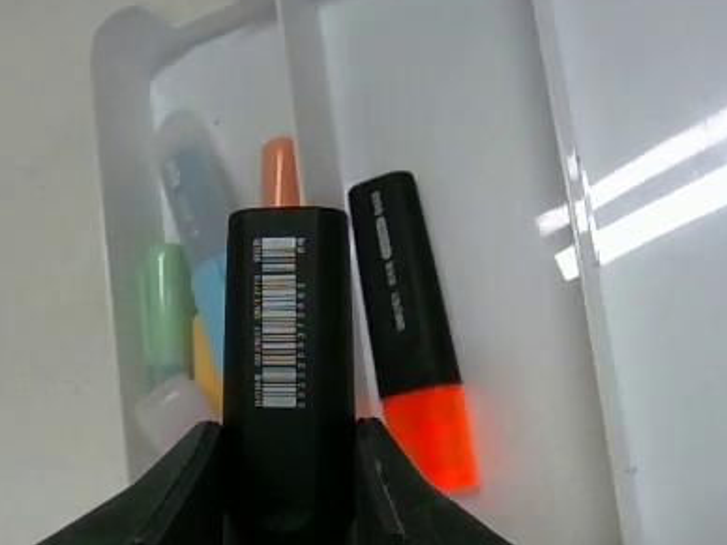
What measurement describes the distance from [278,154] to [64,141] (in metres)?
0.13

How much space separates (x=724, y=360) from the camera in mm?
211

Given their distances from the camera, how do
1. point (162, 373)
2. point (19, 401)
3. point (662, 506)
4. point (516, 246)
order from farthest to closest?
point (19, 401) → point (162, 373) → point (516, 246) → point (662, 506)

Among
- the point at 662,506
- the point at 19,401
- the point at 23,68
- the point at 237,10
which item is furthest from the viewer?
the point at 23,68

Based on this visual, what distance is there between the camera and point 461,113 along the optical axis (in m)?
0.25

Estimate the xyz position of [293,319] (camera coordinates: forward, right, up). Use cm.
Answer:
(13.7, -1.3, -0.9)

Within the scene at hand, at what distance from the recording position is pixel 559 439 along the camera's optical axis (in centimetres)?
22.5

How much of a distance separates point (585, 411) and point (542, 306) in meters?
0.03

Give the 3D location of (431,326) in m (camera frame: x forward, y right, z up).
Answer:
(0.233, 0.021, -0.017)

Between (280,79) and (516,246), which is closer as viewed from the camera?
(516,246)

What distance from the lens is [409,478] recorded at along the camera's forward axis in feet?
0.34

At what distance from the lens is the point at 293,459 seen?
133 mm

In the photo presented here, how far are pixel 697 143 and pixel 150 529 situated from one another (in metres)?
0.20

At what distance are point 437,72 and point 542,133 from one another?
0.04m

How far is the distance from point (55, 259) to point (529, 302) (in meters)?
0.21

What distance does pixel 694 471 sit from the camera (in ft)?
0.69

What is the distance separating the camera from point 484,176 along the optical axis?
24.5cm

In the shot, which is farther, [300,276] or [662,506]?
[662,506]

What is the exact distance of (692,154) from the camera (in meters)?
0.22

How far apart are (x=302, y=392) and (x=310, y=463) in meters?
0.01

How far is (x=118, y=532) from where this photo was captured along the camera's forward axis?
84 mm

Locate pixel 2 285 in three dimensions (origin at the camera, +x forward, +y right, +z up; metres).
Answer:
(0.335, -0.168, -0.006)

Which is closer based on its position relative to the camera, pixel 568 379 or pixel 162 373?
pixel 568 379
